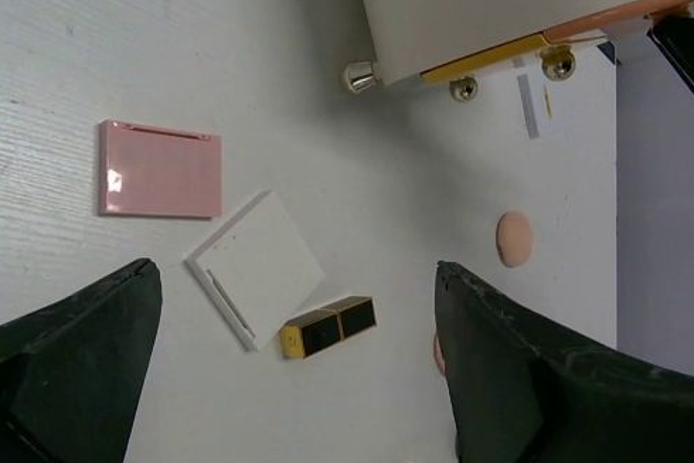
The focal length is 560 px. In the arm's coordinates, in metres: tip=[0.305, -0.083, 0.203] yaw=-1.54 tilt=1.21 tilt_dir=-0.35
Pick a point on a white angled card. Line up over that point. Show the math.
White angled card: pixel (258, 269)
Spot straight below the gripper: (51, 287)
Gap right in the picture ≈ 0.123 m
Gap up in the picture ≈ 0.014 m
Picture right, in the arm's axes = (cos(yaw), sin(yaw)) = (cos(-1.54), sin(-1.54)) = (0.031, -1.000)
Picture up, in the arm's axes = (-sin(yaw), cos(yaw)) = (1.000, 0.031)
Move = gap right * picture right + gap up * picture up = 0.123 * (0.031, -1.000) + 0.014 * (1.000, 0.031) = (0.018, -0.123) m
Goal = tip + move = (0.305, -0.083) + (0.018, -0.123) = (0.323, -0.206) m
Length of the move = sqrt(0.018^2 + (-0.123)^2) = 0.124 m
Already lined up (within 0.02 m)? 0.124 >= 0.02, so no
